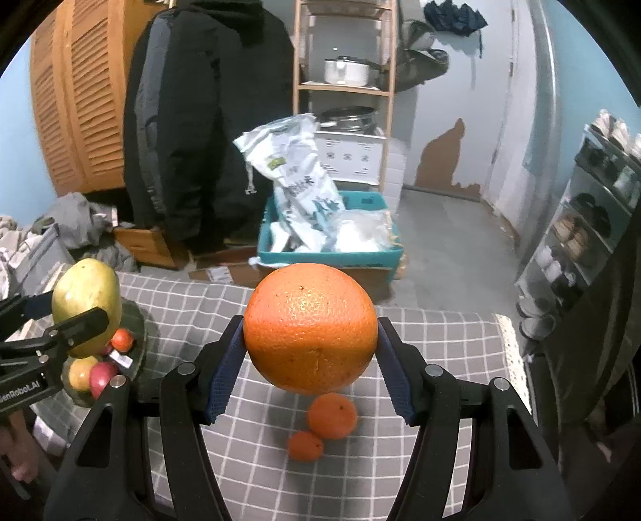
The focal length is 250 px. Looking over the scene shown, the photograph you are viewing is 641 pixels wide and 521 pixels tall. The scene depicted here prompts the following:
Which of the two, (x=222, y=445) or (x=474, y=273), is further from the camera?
(x=474, y=273)

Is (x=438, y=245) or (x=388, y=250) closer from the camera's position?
(x=388, y=250)

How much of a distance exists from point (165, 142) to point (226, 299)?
1.375 ft

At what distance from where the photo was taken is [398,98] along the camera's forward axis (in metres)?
0.827

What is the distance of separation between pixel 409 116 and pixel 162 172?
0.963 metres

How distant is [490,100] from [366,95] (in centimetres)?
102.3

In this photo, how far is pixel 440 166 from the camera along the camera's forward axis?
1.442 m

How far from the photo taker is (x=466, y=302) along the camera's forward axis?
884 mm

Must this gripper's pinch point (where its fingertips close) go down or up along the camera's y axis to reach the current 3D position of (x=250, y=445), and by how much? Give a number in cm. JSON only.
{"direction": "down", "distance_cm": 22.0}

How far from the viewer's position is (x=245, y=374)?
343mm

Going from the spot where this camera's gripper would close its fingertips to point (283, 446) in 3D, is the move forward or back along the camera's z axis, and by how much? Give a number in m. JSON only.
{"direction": "forward", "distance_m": 0.138}

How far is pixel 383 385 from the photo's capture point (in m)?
0.337

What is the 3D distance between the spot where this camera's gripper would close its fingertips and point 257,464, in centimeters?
27.3

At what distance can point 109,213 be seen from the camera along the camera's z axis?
82.7cm

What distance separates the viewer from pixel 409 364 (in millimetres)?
78

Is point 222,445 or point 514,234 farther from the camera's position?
point 514,234

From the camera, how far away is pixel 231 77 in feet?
1.558

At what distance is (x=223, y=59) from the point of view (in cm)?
44.7

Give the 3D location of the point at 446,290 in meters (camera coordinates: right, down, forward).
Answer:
(0.579, 0.134, 0.935)

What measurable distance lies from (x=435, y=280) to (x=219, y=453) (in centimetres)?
100.7

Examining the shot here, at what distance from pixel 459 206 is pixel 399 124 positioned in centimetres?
89.2

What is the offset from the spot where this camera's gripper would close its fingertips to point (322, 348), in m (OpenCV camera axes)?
(0.004, -0.002, -0.039)

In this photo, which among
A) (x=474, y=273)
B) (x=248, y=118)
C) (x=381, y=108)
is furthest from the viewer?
(x=474, y=273)

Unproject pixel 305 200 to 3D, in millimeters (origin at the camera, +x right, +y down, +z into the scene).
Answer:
(-10, -144, 593)

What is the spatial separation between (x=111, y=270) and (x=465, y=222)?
5.439 feet

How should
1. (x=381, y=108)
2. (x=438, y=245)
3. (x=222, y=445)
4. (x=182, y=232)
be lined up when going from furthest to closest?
(x=438, y=245)
(x=381, y=108)
(x=182, y=232)
(x=222, y=445)

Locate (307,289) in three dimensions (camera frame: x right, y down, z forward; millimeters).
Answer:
(-1, 12, 99)
